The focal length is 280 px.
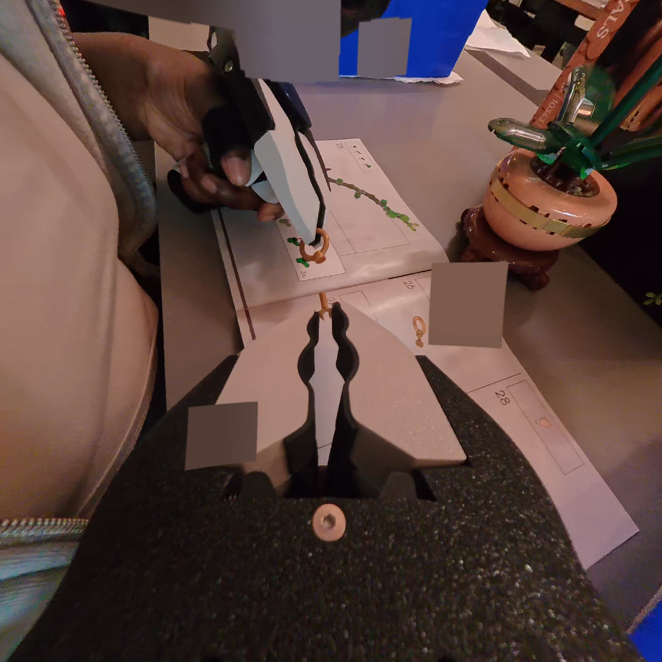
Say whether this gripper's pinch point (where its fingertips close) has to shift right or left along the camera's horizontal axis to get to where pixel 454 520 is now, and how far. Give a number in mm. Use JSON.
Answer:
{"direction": "right", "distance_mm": 24}

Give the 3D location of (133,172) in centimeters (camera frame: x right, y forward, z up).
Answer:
(-13.7, 19.2, 11.0)

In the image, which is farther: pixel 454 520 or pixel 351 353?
pixel 351 353

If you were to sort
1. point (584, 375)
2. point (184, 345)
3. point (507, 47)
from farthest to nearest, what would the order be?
point (507, 47)
point (584, 375)
point (184, 345)

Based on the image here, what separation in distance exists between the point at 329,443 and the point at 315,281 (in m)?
0.113

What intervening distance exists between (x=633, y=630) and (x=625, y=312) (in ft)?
0.719

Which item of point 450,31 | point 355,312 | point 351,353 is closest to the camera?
point 351,353

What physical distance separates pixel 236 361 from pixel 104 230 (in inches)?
4.95

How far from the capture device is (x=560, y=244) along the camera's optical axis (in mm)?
193

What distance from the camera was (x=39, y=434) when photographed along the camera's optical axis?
96 mm

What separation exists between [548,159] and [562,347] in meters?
0.130

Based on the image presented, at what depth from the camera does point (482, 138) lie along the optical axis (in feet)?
1.202

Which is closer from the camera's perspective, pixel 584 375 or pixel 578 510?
pixel 578 510

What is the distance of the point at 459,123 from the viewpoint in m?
0.378

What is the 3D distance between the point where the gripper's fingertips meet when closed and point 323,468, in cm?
8.2

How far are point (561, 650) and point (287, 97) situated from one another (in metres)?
0.245

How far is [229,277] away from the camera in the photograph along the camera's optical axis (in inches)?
7.72

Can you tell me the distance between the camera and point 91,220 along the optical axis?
140 mm

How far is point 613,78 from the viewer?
22.7 cm

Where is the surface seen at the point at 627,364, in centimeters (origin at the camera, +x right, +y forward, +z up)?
(22.1, 20.7, -2.5)

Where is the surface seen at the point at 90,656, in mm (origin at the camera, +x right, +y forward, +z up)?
(-31, 36, -43)

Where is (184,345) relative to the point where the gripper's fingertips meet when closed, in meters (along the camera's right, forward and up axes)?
(-0.086, 0.024, -0.019)

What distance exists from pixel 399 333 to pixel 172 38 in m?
0.522

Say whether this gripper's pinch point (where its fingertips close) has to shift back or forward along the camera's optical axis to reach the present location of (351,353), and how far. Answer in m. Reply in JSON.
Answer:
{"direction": "back", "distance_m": 0.048}

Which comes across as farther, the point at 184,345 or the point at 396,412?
the point at 184,345

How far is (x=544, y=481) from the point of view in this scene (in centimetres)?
15.6

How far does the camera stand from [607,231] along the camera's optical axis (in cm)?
25.2
